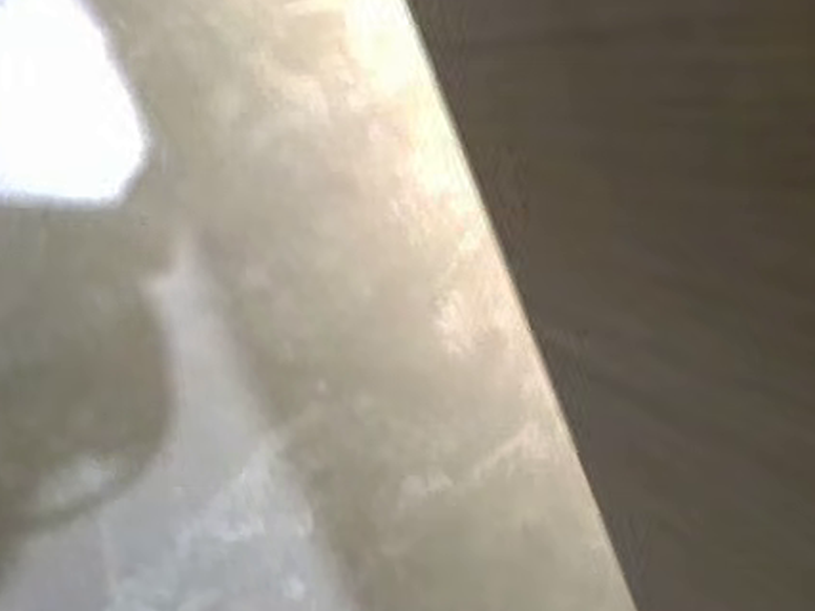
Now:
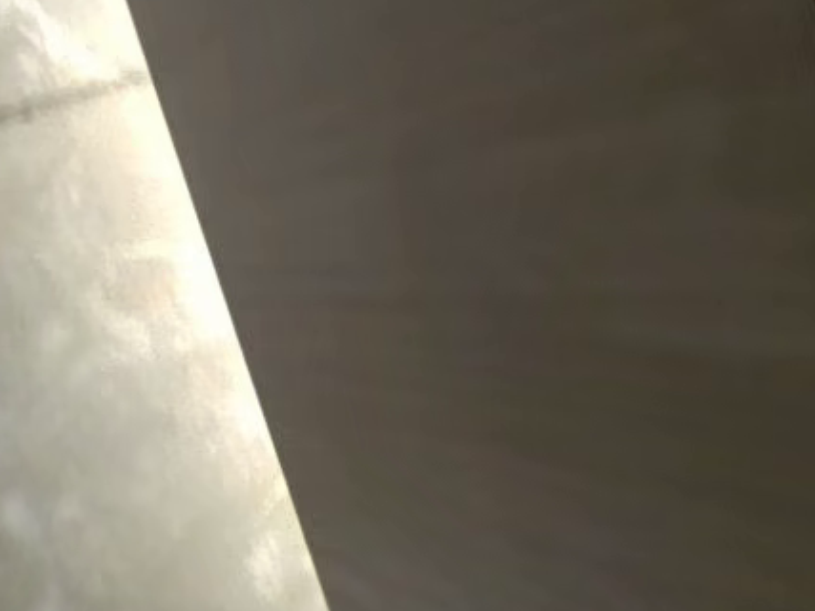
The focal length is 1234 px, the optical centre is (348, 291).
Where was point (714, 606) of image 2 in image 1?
out of view
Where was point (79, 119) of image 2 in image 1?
out of view
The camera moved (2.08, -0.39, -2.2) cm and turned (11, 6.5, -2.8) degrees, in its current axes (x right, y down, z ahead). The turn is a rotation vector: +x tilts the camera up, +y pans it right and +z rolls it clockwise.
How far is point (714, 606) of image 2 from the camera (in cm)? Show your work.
In image 1: out of view, so can't triangulate
Estimated depth ≈ 17.7 cm
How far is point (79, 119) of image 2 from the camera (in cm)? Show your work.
In image 1: out of view, so can't triangulate
Estimated depth ≈ 57.8 cm
